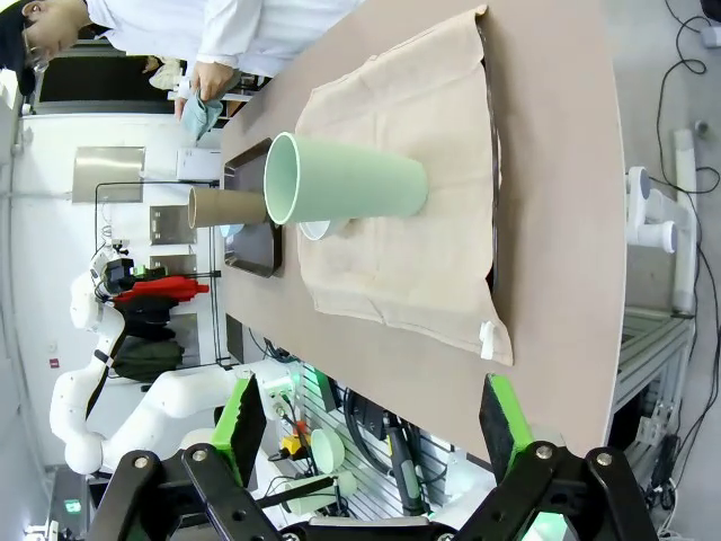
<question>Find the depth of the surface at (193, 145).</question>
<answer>I'd say 393.2 centimeters.</answer>
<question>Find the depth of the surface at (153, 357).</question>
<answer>I'd say 371.9 centimeters.</answer>
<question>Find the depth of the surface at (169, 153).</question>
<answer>I'd say 380.6 centimeters.</answer>
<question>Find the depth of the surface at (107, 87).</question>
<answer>I'd say 335.8 centimeters.</answer>
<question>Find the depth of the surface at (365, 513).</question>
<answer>I'd say 88.2 centimeters.</answer>
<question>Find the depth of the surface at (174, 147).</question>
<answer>I'd say 382.4 centimeters.</answer>
